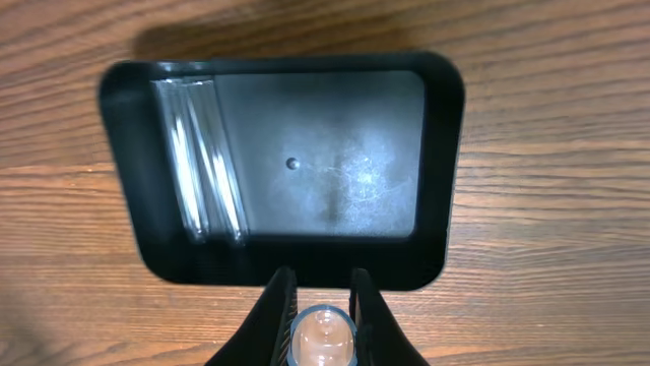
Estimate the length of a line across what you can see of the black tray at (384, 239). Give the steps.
Physical span ≈ 18.0 cm
Opposite edges: (118, 171), (454, 171)
Apparent span = 454 − 118 = 336 px
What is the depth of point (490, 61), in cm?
18.5
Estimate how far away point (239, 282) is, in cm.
20.5
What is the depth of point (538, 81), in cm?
18.7
